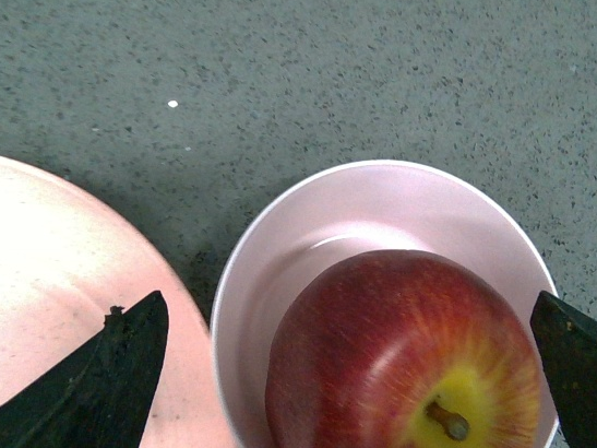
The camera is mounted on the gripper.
how far away is the spot at (x=300, y=158) from the camera in this shot
Measure in mm. Number only. Answer: 201
distance from camera to the spot at (x=179, y=67), in mm? Number only. Answer: 206
So is the spot at (x=223, y=339) further from the camera than 70 millimetres, would you say? (yes/no) Answer: yes
Report the point-to-point distance between the spot at (x=179, y=67) and the spot at (x=144, y=36). Measure in mm. Number only. Answer: 23
What depth does the camera see the spot at (x=144, y=36) at, in mm? Number only. Answer: 208
Less than 100 millimetres from the camera: is that where the spot at (x=562, y=108) is? (yes/no) Answer: no
Give me the range from the camera to the spot at (x=176, y=81). Measure in mm. Number only. Answer: 203
what is distance of the spot at (x=118, y=11) to the camera
Measure in mm. Number only. Answer: 210
